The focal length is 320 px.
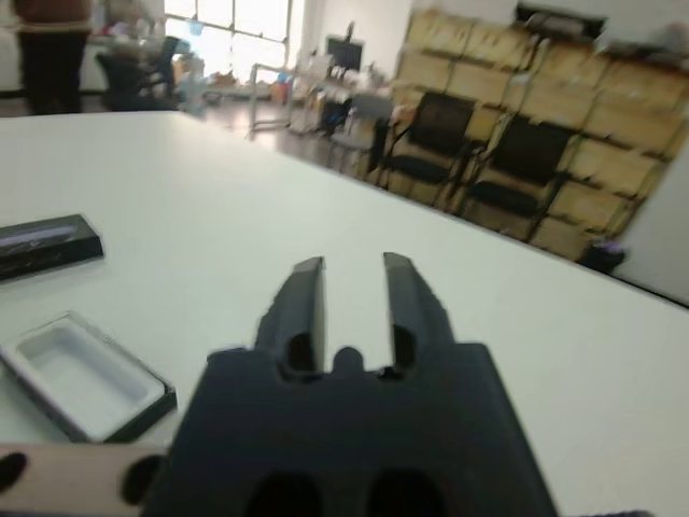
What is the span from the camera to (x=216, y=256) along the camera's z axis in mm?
349

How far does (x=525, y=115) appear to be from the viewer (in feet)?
8.04

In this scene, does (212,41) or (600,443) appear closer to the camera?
(600,443)

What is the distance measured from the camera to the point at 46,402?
0.17 meters

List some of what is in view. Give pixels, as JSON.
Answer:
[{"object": "person", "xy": [50, 49]}]

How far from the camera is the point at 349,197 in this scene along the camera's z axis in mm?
579

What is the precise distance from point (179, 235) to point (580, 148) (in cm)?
286.5

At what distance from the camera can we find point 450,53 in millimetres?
2814

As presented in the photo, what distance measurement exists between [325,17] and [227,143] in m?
4.21

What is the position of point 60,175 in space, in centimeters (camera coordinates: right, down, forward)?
(-40.5, -13.9, 43.0)

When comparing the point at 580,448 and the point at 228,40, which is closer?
the point at 580,448

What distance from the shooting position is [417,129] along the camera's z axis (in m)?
2.65

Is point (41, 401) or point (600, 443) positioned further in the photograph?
point (600, 443)

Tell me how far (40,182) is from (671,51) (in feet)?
11.25

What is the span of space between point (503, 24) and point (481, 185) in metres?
1.39

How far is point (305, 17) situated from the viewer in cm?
396.5

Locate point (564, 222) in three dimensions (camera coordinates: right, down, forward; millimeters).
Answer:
(1669, -432, 2546)

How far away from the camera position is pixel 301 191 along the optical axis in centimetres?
55.8
